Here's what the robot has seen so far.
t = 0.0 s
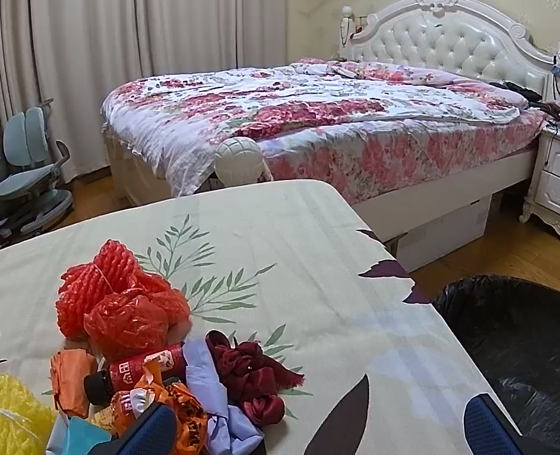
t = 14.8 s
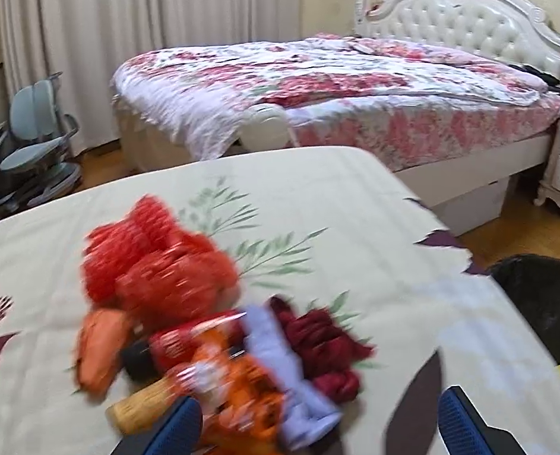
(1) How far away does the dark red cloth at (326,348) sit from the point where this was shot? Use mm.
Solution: 163
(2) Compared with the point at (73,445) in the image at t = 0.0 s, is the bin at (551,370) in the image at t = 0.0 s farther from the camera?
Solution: yep
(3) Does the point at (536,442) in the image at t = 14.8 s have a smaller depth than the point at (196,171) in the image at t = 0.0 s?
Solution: yep
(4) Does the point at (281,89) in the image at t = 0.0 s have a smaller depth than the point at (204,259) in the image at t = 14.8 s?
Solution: nope
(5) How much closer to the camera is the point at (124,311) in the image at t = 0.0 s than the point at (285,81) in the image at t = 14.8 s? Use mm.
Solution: 582
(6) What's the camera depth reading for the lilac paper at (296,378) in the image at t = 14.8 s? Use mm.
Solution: 151
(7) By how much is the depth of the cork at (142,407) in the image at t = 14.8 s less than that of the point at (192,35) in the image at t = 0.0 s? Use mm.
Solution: 2516
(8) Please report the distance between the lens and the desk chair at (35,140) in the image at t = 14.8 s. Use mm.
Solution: 2015
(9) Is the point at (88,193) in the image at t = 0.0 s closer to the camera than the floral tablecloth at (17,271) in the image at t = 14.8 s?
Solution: nope
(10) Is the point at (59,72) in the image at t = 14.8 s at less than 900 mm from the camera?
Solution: nope
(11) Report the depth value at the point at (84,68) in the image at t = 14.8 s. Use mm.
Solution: 2245
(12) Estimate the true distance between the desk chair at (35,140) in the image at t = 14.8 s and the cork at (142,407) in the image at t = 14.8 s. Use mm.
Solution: 2567
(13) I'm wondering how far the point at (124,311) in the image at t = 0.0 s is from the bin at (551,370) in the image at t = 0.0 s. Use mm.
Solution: 451
